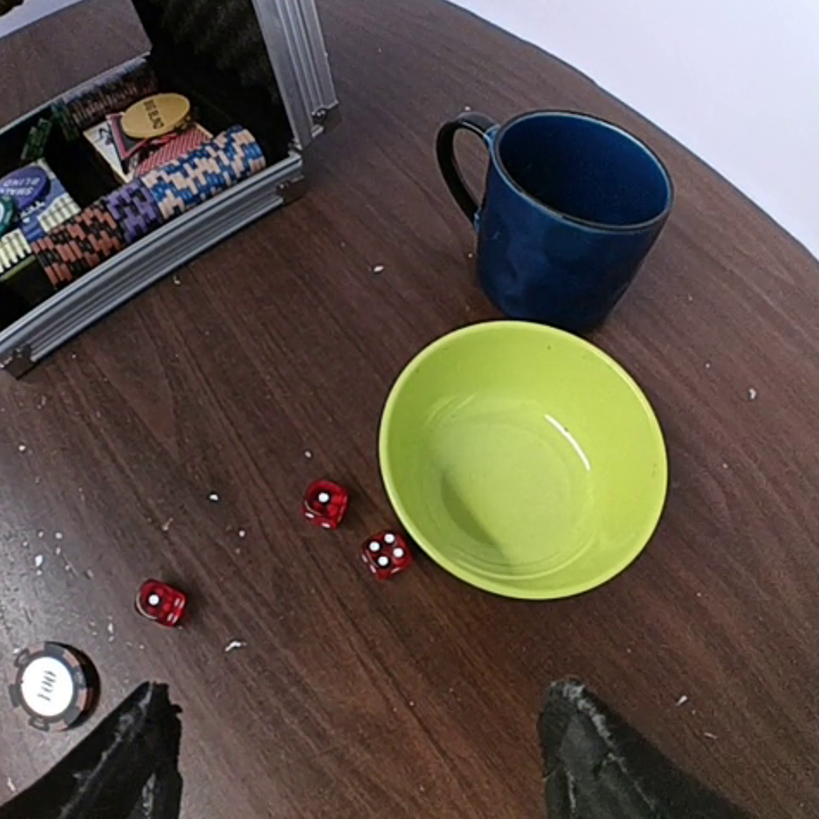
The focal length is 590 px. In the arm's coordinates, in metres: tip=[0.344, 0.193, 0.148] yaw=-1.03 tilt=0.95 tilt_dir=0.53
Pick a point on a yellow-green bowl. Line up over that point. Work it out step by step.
Yellow-green bowl: pixel (525, 466)
Where the gripper would land: (356, 714)
Offset right in the image ≈ 0.074 m
Offset up in the image ≈ 0.100 m
Image right, in the arm's axes = (cos(yaw), sin(yaw)) = (cos(-1.03), sin(-1.03)) = (0.515, -0.857)
Image up, in the arm's axes = (-sin(yaw), cos(yaw)) = (0.857, 0.515)
Move = offset right × image right + offset up × image up = 0.074 × (0.515, -0.857) + 0.100 × (0.857, 0.515) = (0.124, -0.012) m
Goal = tip + move = (0.344, 0.193) + (0.124, -0.012) = (0.468, 0.181) m
Distance to move = √(0.124² + (-0.012)²) = 0.125 m
Lined up before moving (within 0.02 m)? 0.125 ≥ 0.02, so no
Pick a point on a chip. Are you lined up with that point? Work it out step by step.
Chip: pixel (54, 688)
Where the gripper would land: (356, 714)
Offset right in the image ≈ -0.128 m
Offset up in the image ≈ 0.001 m
Image right, in the arm's axes = (cos(yaw), sin(yaw)) = (cos(-1.03), sin(-1.03)) = (0.515, -0.857)
Image up, in the arm's axes = (-sin(yaw), cos(yaw)) = (0.857, 0.515)
Move = offset right × image right + offset up × image up = -0.128 × (0.515, -0.857) + 0.001 × (0.857, 0.515) = (-0.065, 0.110) m
Goal = tip + move = (0.344, 0.193) + (-0.065, 0.110) = (0.279, 0.303) m
Distance to move = √((-0.065)² + 0.110²) = 0.128 m
Lined up (within 0.02 m)? 0.128 ≥ 0.02, so no
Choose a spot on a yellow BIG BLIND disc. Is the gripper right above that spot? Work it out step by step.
Yellow BIG BLIND disc: pixel (157, 116)
Where the gripper would land: (356, 714)
Offset right in the image ≈ -0.124 m
Offset up in the image ≈ 0.328 m
Image right, in the arm's axes = (cos(yaw), sin(yaw)) = (cos(-1.03), sin(-1.03)) = (0.515, -0.857)
Image up, in the arm's axes = (-sin(yaw), cos(yaw)) = (0.857, 0.515)
Move = offset right × image right + offset up × image up = -0.124 × (0.515, -0.857) + 0.328 × (0.857, 0.515) = (0.217, 0.275) m
Goal = tip + move = (0.344, 0.193) + (0.217, 0.275) = (0.561, 0.468) m
Distance to move = √(0.217² + 0.275²) = 0.350 m
Lined up (within 0.02 m)? 0.350 ≥ 0.02, so no
